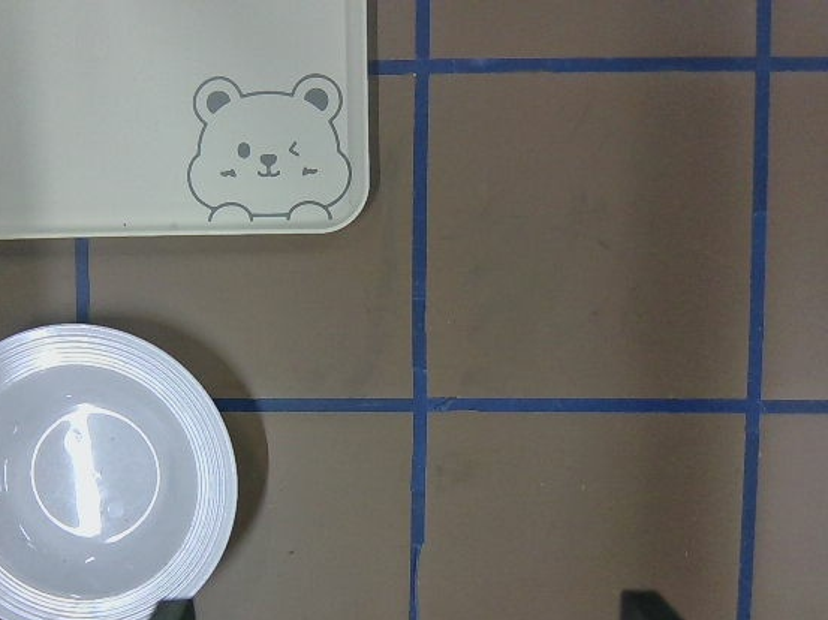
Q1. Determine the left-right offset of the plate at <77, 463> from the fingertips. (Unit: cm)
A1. left: 21.3 centimeters

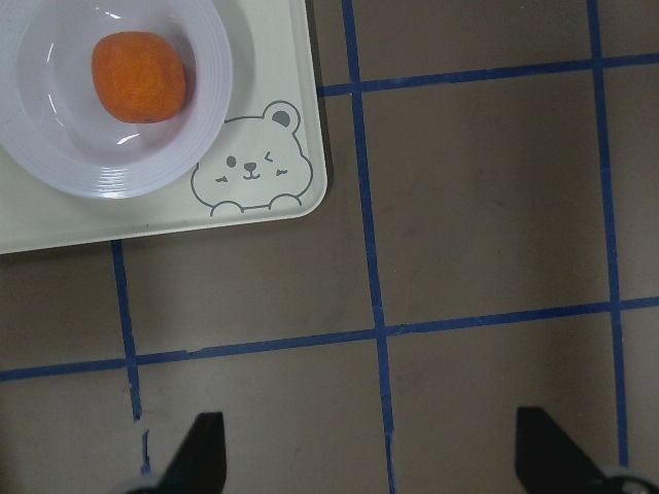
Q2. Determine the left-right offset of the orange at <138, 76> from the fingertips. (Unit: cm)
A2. left: 17.5 centimeters

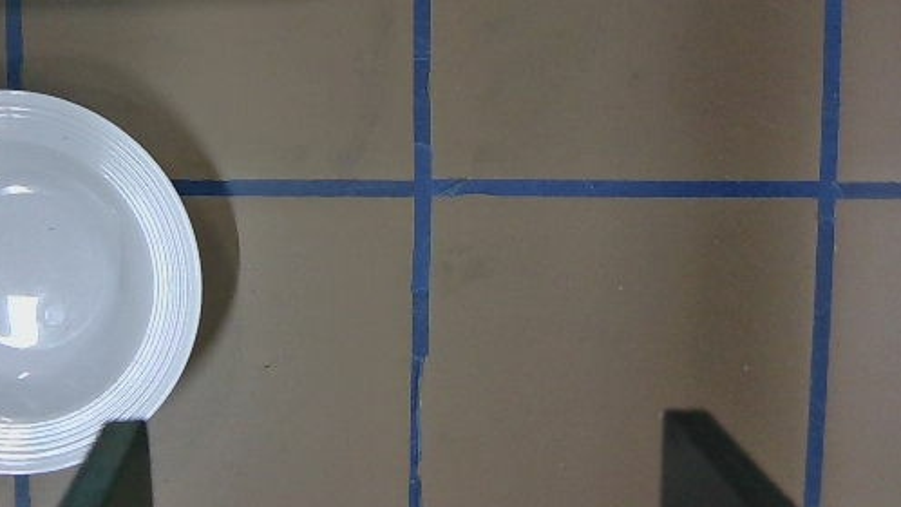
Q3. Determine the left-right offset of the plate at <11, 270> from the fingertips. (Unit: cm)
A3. left: 21.0 centimeters

